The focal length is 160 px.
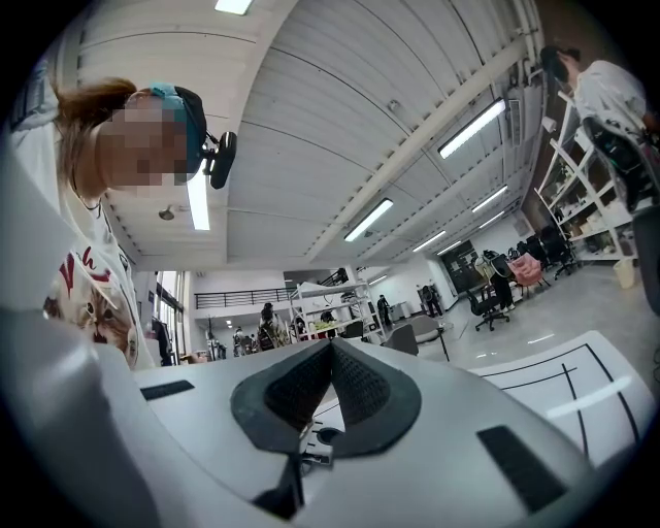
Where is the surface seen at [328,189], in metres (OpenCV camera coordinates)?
(-0.073, -1.146, 2.288)

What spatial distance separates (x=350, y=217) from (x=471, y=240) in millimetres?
4563

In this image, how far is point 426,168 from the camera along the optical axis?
2269mm

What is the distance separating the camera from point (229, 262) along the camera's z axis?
9.941ft

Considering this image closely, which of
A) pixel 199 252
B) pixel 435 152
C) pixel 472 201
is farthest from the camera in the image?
pixel 472 201

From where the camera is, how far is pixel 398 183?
250.7 cm

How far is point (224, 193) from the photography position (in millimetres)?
1560

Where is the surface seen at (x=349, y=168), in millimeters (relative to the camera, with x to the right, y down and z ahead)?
(227, -1343, 2014)

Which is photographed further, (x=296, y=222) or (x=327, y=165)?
(x=296, y=222)

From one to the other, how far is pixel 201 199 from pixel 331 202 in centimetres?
191.9

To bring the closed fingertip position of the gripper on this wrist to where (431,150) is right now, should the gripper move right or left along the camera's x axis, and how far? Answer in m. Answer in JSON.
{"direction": "right", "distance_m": 1.573}

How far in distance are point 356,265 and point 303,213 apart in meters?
2.60

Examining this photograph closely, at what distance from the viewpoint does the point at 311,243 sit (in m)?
3.70

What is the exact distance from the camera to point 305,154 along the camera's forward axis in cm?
165.2

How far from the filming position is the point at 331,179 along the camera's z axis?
213.2 cm

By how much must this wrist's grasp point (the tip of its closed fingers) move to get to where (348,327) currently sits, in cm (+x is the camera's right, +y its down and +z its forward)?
(30.9, 126.1, 289.8)

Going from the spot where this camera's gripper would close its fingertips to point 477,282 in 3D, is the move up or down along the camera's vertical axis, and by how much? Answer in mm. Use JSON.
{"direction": "down", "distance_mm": 597}

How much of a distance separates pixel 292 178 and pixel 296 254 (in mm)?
2239

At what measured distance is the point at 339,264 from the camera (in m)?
4.66

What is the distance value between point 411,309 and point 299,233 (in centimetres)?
403.7

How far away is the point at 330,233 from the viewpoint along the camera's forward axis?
3233 mm

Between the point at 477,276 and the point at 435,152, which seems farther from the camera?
the point at 477,276

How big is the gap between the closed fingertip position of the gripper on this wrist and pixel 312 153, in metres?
2.10

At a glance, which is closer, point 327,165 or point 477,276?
point 327,165

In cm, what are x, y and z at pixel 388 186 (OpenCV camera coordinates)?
(98.1, -136.5, 252.3)

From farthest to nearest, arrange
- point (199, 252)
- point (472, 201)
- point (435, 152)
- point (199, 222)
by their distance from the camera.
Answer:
point (472, 201), point (199, 252), point (435, 152), point (199, 222)

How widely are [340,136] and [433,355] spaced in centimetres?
357.5
